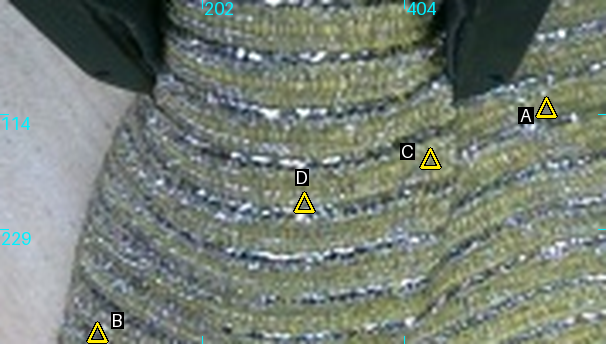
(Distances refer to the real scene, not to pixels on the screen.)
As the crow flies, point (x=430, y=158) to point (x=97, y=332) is 5.2 cm.
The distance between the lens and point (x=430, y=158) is 9.2 cm.
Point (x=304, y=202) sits 9.0 cm from the camera.
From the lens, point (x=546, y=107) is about 10.0 cm away.
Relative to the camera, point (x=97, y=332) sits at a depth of 10.8 cm.
